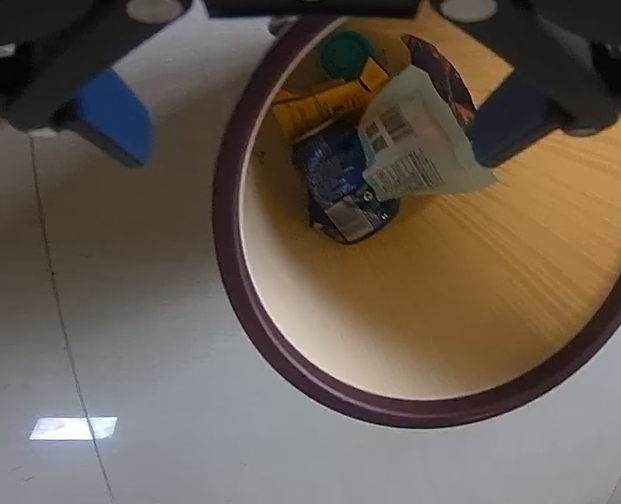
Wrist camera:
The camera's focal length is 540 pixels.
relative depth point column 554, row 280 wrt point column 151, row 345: -8 in
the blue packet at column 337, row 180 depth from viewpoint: 17 in
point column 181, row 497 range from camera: 24 in
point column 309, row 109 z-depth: 16 in
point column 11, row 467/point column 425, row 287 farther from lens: point column 11, row 467
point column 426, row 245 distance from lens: 17 in
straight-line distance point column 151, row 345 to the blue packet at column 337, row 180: 10 in
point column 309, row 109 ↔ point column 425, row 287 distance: 6 in
